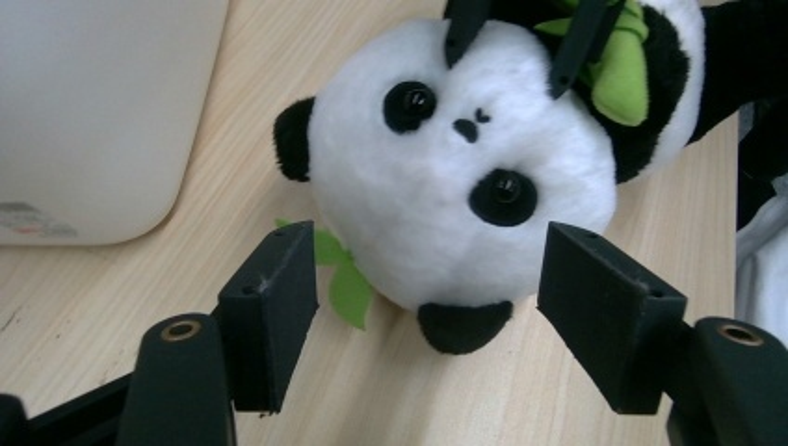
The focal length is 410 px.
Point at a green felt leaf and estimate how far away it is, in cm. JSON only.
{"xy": [352, 288], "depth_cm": 20.3}
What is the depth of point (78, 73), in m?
0.14
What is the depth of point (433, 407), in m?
0.19
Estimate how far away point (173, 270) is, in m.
0.21
